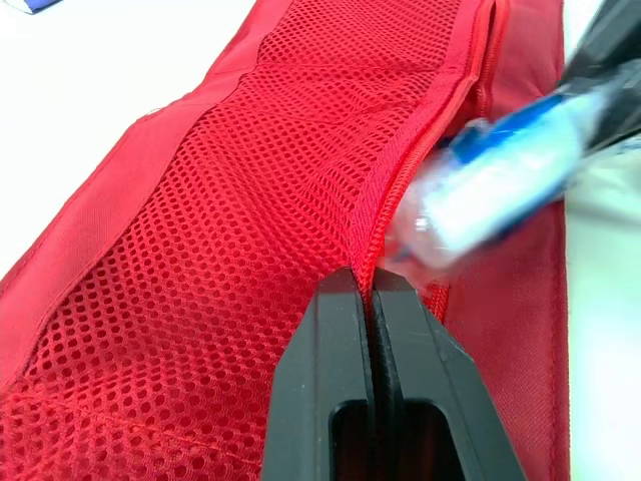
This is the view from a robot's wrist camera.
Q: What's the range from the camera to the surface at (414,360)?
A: 6.3 cm
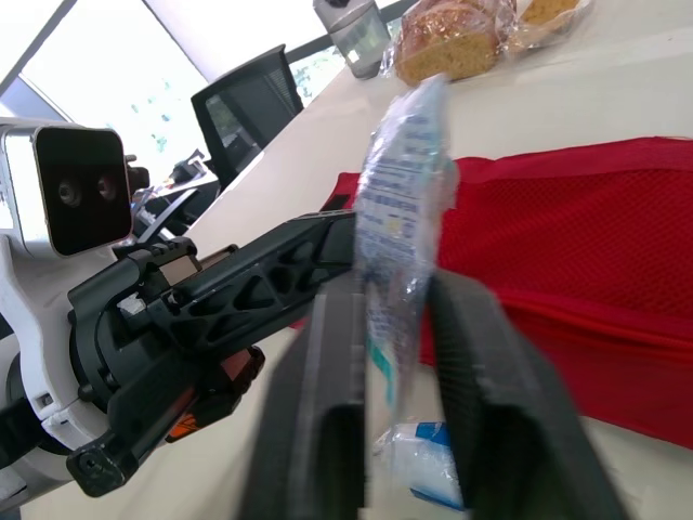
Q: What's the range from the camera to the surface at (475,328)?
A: 7.0 cm
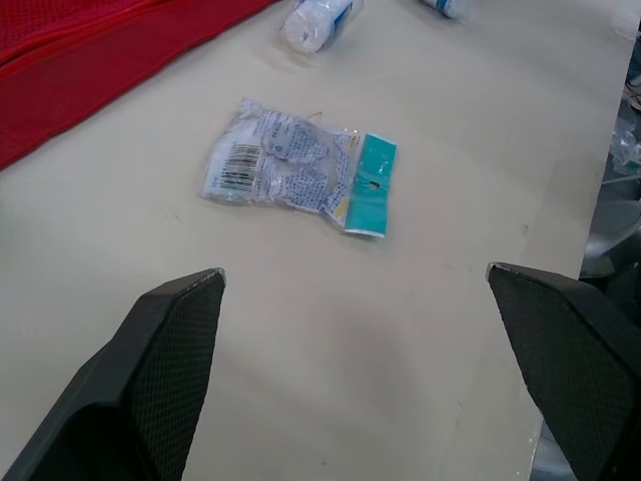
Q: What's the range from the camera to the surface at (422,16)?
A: 32.7 cm
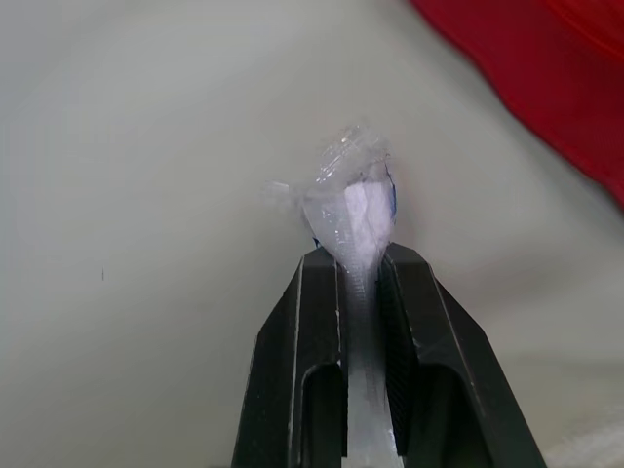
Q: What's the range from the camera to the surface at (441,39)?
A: 12.2 cm
